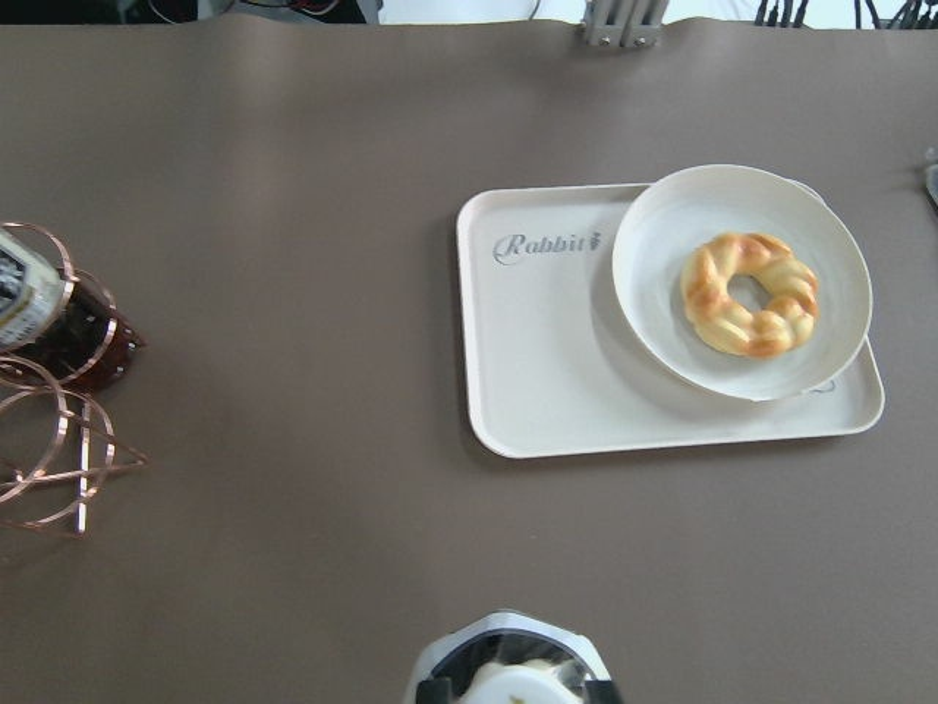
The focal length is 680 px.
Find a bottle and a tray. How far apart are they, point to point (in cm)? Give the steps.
Bottle: at (60, 323), depth: about 39.4 cm
Tray: at (562, 377), depth: about 50.1 cm
Gap in the image plane: about 30.7 cm
Depth gap = 50.1 - 39.4 = 10.7 cm
Straight-line distance = sqrt(gap in the image plane^2 + depth gap^2) = sqrt(30.7^2 + 10.7^2) = 32.5 cm
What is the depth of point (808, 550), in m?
0.466
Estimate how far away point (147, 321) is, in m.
0.502
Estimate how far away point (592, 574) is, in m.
0.452
